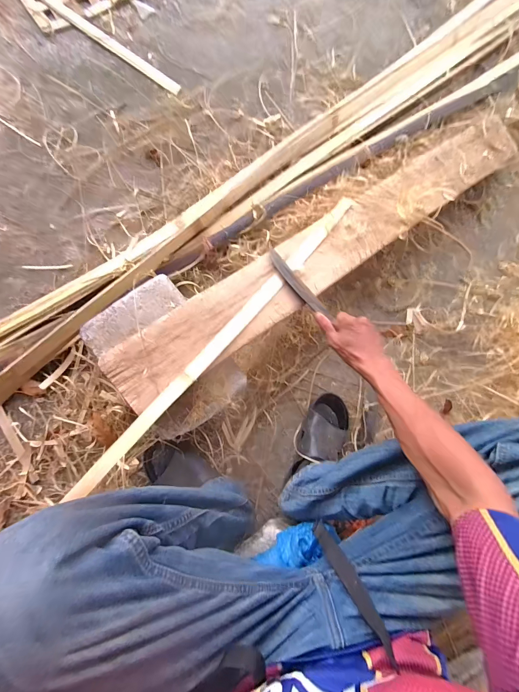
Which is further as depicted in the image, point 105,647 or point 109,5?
point 109,5

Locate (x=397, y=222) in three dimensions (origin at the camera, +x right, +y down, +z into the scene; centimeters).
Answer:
(29.7, -26.2, 64.2)

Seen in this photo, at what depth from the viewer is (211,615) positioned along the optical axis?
0.919 ft

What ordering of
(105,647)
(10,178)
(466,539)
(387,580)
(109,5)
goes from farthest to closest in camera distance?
(109,5) → (10,178) → (387,580) → (466,539) → (105,647)

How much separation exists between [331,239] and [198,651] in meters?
0.654

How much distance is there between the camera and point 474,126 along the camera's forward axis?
0.764 metres

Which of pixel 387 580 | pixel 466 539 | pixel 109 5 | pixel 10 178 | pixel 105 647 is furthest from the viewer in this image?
pixel 109 5

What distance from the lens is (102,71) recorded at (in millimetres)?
736

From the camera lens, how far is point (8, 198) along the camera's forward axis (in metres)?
0.683

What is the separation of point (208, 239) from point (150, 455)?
47.5 centimetres

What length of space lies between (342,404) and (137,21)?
1044mm

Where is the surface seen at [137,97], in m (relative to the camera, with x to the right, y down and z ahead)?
(-0.285, -0.581, 0.736)

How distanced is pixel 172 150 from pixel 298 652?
930 mm

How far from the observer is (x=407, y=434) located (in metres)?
0.390

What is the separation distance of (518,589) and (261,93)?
100.0 cm

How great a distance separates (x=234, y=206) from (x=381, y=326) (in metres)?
0.440

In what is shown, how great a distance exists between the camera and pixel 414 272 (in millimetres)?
757

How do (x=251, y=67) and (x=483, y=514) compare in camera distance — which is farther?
(x=251, y=67)

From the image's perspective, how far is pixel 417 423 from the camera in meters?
0.385

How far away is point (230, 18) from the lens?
0.803 m

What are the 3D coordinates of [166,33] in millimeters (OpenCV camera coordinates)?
(-226, -766, 777)

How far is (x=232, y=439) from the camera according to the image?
24.21 inches

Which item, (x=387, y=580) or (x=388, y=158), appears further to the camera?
(x=388, y=158)
